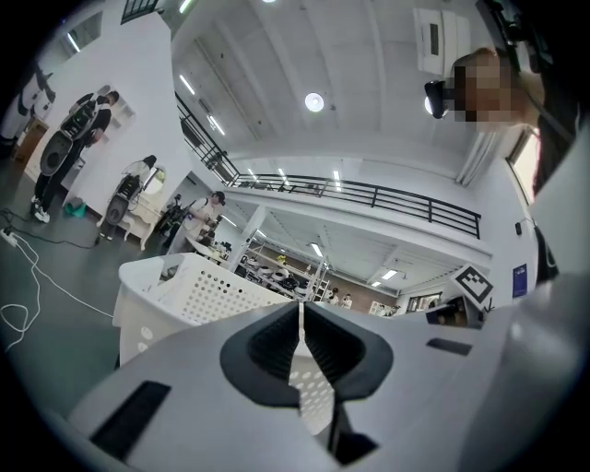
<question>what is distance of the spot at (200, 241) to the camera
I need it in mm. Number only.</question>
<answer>2081</answer>
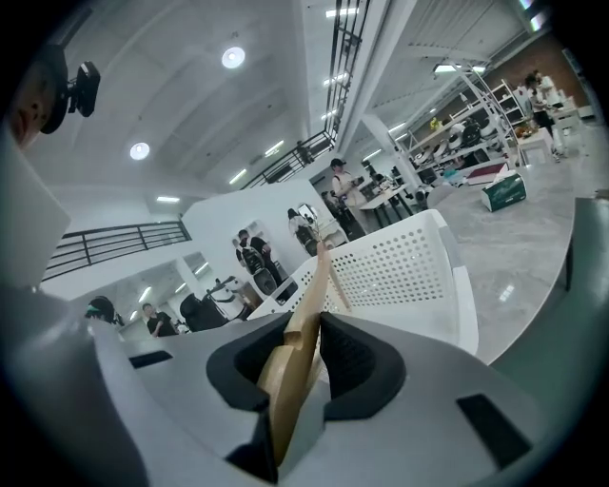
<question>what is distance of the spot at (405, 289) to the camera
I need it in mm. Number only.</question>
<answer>273</answer>
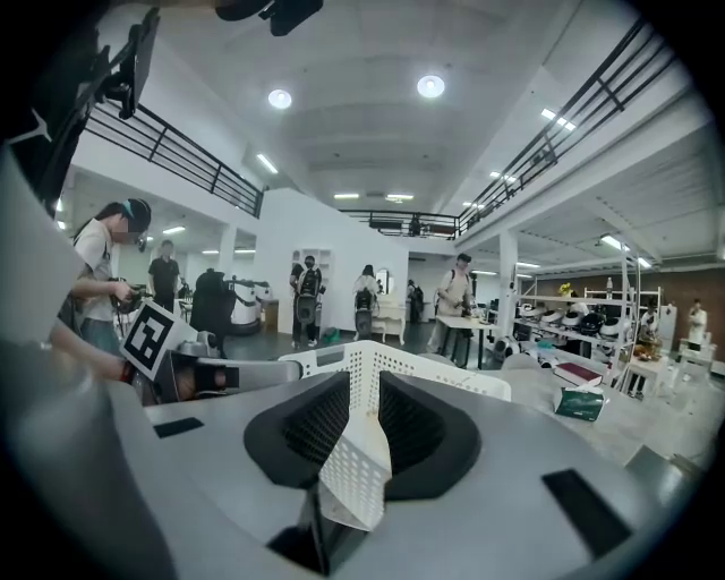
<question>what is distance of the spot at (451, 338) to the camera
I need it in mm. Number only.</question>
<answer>2185</answer>
